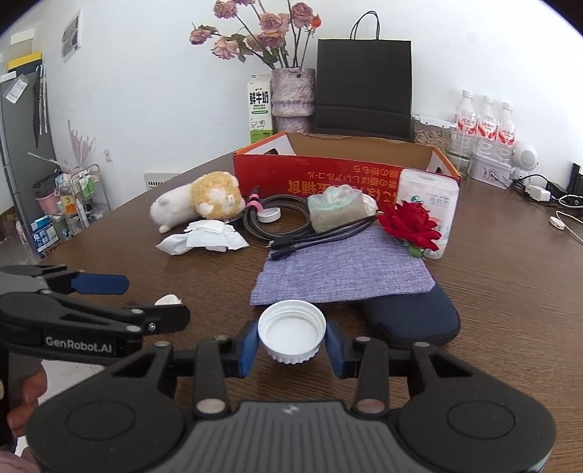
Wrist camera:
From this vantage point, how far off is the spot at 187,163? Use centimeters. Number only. 108.4
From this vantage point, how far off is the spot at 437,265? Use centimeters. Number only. 26.0
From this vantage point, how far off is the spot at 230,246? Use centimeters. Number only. 28.3
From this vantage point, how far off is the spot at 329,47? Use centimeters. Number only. 53.7
